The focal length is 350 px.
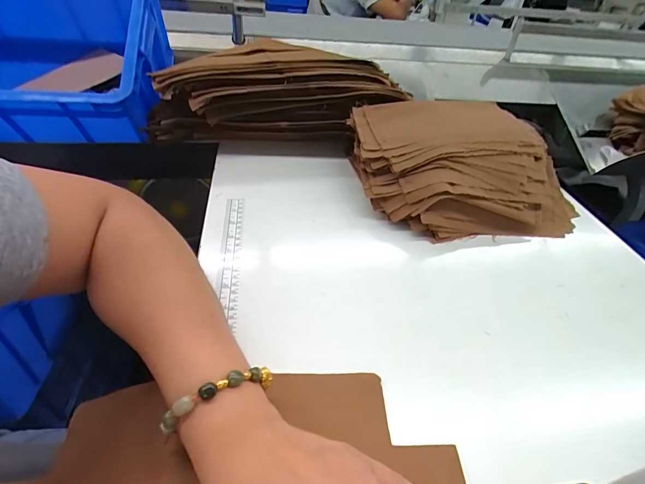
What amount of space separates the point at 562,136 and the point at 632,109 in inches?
6.04

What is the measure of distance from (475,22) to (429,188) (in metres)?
1.665

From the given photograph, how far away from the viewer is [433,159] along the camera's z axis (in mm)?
425

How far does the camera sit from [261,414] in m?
0.218

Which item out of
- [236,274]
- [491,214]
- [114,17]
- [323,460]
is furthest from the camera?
[114,17]

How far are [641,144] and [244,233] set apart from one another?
0.911 m

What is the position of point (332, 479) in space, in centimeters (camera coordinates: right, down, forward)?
(0.6, 13.2, 19.3)

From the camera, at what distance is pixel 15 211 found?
8.42 inches

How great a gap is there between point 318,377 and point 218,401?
3.79 inches

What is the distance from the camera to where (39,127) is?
0.508 m

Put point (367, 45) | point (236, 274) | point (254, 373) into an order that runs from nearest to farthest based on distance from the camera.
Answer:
point (254, 373), point (236, 274), point (367, 45)

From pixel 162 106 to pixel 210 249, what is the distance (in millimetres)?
255

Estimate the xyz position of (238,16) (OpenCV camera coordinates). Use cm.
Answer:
(-17.8, -47.7, 73.4)

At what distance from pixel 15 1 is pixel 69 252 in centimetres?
73.5

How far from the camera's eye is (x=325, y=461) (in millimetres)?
203

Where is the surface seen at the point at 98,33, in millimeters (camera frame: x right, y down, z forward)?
(-453, -421, 701)

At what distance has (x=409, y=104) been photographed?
0.480 meters

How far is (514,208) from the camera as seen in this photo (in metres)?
0.438

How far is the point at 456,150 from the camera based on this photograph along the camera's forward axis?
429mm

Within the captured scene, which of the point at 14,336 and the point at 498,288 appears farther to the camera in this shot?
the point at 14,336

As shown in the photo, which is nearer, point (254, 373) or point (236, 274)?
point (254, 373)

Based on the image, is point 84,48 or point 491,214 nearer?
point 491,214

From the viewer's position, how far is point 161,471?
0.750ft
